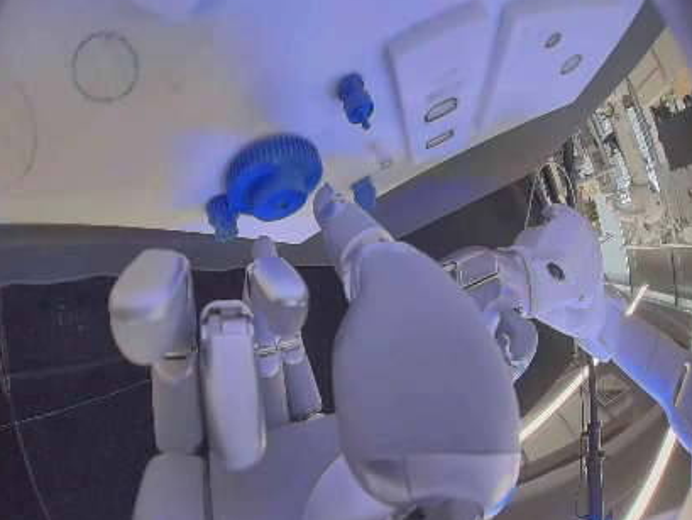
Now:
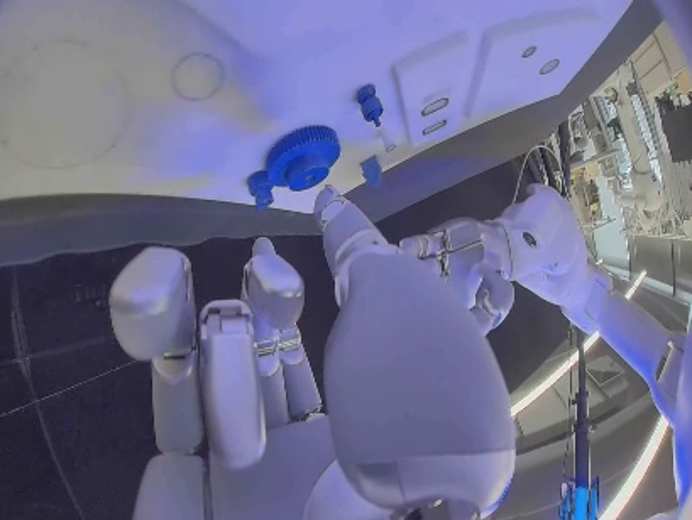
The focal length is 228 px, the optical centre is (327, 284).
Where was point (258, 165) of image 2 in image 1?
[215, 186]
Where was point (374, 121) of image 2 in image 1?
[362, 123]
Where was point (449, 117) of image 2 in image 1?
[457, 126]
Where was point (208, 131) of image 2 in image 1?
[139, 144]
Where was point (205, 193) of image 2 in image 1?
[160, 222]
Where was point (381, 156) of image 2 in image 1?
[375, 176]
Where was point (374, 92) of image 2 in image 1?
[361, 84]
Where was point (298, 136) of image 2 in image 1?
[264, 147]
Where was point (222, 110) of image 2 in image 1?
[150, 115]
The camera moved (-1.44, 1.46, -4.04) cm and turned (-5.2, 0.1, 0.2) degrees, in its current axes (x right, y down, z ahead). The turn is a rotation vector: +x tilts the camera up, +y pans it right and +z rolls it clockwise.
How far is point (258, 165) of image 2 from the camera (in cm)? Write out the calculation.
Match in image 1: (215, 186)
Lens distortion: too large to triangulate
Depth ≈ 16.1 cm
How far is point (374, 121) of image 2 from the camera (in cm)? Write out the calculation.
Match in image 1: (362, 123)
Lens distortion: too large to triangulate
Depth ≈ 13.0 cm
